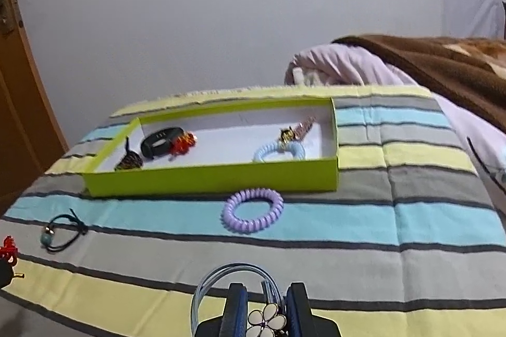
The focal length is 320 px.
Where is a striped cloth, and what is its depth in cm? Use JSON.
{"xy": [403, 254], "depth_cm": 21.4}
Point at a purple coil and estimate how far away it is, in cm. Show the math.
Position in the image: (232, 222)
Endpoints: (221, 213), (282, 208)
Apparent size = √((282 - 221)² + (213 - 208)²) = 61 px
Real size ≈ 5.2 cm
Distance from the camera = focal length · real size / apparent size = 320 · 5.2 / 61 = 27.3 cm
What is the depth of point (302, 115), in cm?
38.9
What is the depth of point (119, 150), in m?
0.389
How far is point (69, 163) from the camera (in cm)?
42.7
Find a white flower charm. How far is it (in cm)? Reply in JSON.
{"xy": [267, 325], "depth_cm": 11.2}
